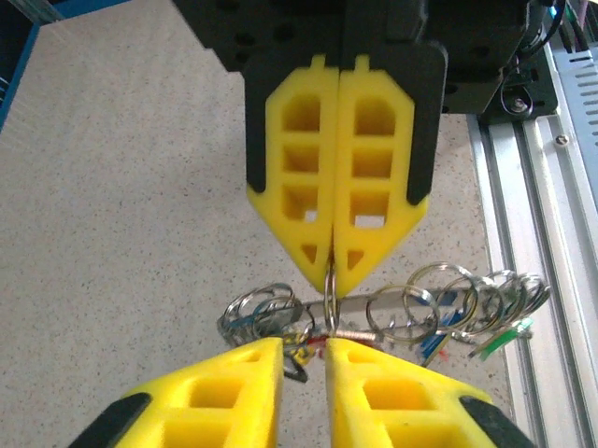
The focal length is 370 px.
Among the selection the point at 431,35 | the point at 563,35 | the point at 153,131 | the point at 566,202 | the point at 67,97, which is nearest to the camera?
the point at 431,35

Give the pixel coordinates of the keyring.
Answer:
(330, 292)

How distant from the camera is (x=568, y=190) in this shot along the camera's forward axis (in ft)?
1.049

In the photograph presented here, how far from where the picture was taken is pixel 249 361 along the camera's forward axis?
0.078 meters

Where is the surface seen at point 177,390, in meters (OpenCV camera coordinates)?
(-0.022, 0.030, 0.065)

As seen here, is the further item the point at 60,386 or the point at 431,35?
the point at 60,386

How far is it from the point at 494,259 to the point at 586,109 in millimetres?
173

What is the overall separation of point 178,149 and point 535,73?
410mm

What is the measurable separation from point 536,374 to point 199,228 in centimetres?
34.8

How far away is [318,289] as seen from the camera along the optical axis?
10.5 centimetres

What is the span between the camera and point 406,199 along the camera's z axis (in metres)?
0.095

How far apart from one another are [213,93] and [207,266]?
24.0 centimetres

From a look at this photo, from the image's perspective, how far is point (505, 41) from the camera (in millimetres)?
111

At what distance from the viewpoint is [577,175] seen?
0.321 metres

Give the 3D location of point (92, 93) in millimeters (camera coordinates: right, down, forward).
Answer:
(-322, -203, 564)

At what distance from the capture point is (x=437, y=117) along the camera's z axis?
0.294 ft

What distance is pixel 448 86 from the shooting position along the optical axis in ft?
0.424

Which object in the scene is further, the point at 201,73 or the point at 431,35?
the point at 201,73
